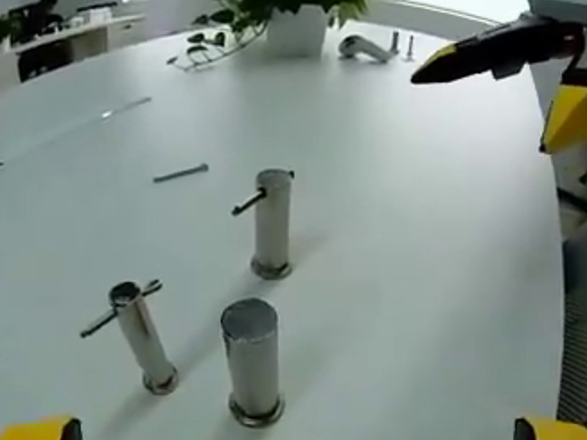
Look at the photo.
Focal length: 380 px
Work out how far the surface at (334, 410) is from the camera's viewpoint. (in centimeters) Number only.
16.2

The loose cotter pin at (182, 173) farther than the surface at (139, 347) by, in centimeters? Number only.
19.3

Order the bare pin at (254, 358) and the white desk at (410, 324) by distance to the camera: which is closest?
bare pin

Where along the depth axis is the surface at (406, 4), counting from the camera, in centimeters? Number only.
202.8

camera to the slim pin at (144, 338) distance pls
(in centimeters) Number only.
14.3

